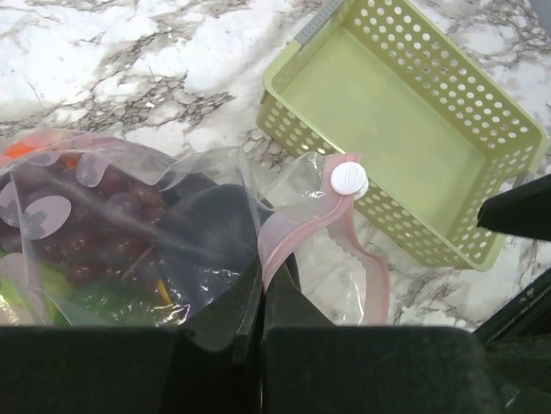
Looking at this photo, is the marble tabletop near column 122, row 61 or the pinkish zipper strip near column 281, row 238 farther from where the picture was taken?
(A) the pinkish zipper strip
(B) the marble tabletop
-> B
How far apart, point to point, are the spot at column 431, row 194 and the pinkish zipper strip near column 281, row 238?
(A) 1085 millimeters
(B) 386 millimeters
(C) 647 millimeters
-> B
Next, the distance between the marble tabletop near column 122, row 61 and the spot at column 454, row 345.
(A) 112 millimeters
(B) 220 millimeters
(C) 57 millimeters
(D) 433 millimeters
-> D
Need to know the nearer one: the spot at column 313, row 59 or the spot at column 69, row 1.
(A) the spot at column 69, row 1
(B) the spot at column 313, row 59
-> A
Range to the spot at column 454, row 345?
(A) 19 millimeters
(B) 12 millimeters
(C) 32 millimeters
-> C
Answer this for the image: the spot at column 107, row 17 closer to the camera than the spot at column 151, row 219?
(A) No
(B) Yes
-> A
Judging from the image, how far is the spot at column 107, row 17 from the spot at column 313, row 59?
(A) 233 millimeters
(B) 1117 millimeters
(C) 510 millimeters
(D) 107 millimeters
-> A
